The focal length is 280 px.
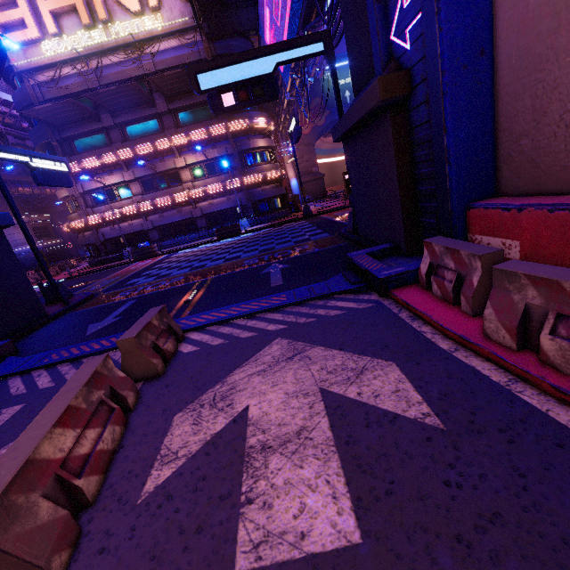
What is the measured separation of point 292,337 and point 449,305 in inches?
102

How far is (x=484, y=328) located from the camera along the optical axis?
3508mm

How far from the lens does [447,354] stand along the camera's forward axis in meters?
3.61

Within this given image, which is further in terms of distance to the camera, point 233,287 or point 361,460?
point 233,287

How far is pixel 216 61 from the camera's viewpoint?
10.2 m

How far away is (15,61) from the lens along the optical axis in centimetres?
2292

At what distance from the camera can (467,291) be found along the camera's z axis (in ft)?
13.2

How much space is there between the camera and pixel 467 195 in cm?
518

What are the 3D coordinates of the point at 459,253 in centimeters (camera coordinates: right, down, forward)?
(257, -47, 420)

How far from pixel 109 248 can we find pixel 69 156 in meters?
8.76

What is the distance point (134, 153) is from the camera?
2555cm

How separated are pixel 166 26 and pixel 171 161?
10032 millimetres

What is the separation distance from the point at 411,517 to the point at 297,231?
1726cm

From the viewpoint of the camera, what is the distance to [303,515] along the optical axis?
2238 millimetres

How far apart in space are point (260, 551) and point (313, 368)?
85.6 inches

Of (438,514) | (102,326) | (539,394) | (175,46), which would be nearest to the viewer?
(438,514)

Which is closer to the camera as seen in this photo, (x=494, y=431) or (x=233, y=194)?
(x=494, y=431)

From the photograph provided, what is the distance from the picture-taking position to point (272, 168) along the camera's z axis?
2845cm

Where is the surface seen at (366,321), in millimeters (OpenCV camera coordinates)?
(1406, 638, 4918)

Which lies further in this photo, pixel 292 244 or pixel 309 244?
pixel 292 244

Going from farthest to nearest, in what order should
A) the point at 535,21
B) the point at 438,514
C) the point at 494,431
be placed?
the point at 535,21 > the point at 494,431 > the point at 438,514

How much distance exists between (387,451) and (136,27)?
3255 centimetres

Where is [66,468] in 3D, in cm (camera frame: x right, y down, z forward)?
(-211, 178, 275)
